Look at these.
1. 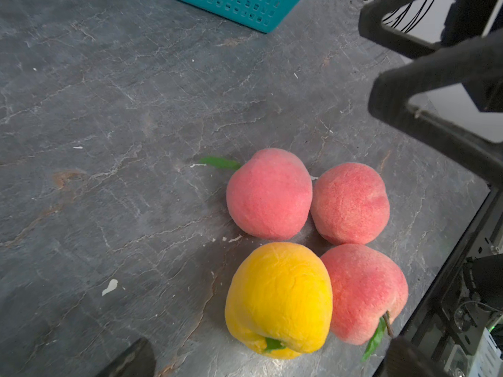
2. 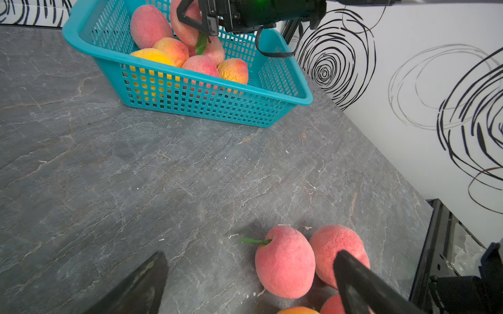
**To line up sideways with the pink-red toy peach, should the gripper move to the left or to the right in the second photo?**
left

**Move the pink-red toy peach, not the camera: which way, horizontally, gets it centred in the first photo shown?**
left

